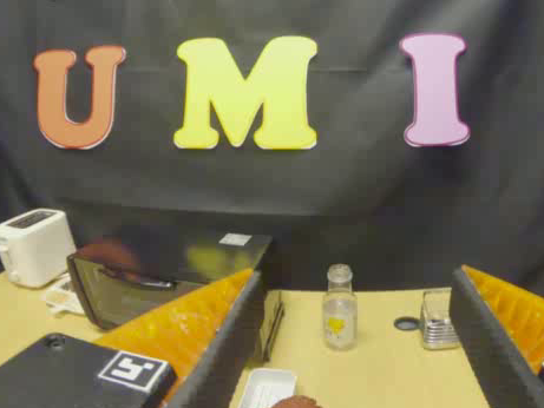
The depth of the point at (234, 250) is 68.4 cm.
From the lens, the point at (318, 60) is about 84.0 cm away.
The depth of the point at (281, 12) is 82.1 cm.
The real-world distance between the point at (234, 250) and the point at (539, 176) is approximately 77.7 cm.
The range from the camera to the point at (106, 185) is 100.2 cm.
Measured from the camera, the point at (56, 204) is 105.6 cm away.
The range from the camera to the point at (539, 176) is 80.0 cm.
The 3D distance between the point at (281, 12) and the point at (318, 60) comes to 17.2 cm.
